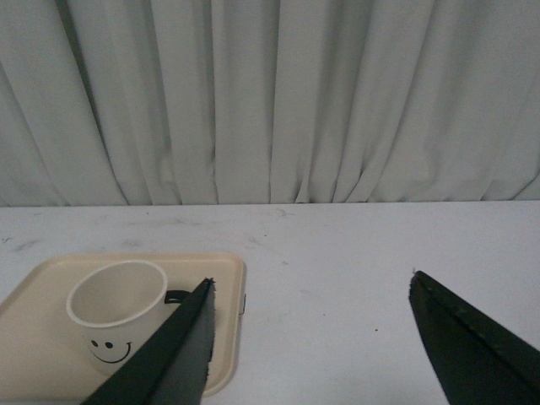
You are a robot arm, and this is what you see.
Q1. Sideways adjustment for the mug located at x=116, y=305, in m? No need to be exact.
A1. left 0.18 m

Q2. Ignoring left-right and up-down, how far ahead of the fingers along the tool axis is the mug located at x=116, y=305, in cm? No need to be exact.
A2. 19 cm

